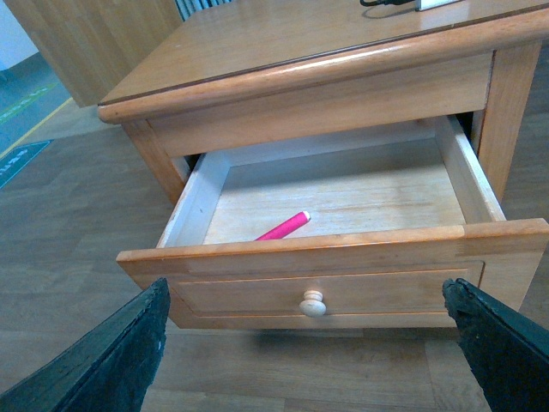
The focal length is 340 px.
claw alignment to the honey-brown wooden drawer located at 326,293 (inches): right 1.6; down 6.4
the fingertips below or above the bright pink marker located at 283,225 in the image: below
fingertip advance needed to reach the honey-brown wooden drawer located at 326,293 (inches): 6.6
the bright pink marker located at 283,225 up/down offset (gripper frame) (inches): down 6.8
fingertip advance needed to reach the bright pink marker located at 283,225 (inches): 11.9
